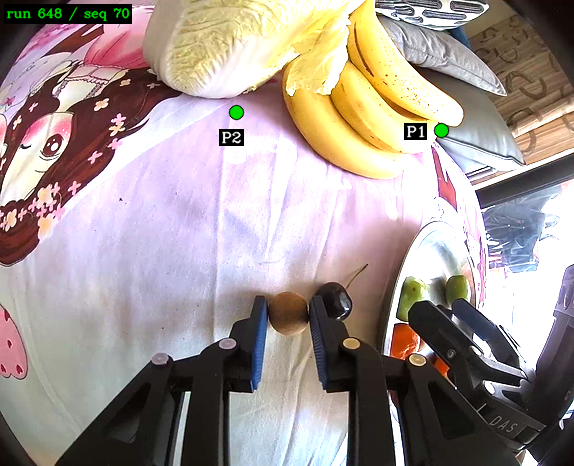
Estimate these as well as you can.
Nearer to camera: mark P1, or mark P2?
Mark P2.

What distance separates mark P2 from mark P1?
Approximately 42.4 cm.

